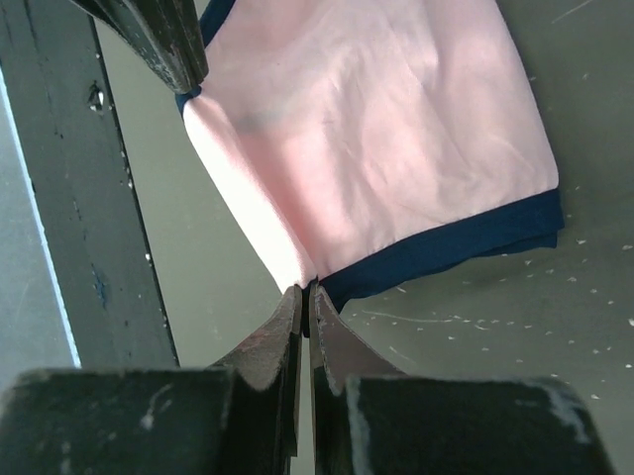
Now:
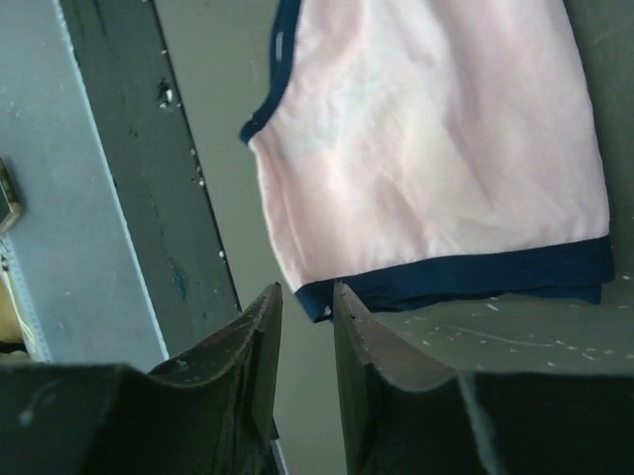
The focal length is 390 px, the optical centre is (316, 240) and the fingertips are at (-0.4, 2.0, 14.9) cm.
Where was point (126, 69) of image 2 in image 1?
[55, 71]
